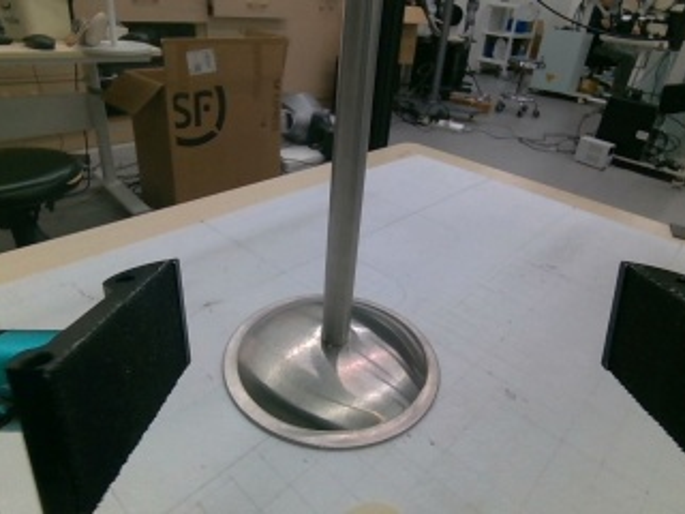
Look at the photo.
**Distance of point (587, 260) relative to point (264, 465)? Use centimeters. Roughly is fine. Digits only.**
40

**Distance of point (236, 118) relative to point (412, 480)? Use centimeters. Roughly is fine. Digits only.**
173

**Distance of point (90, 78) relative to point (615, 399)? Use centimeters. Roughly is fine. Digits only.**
195

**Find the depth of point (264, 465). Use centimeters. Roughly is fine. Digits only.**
25

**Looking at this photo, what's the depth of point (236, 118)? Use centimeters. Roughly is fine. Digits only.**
179

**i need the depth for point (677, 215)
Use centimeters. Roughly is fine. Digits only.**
243

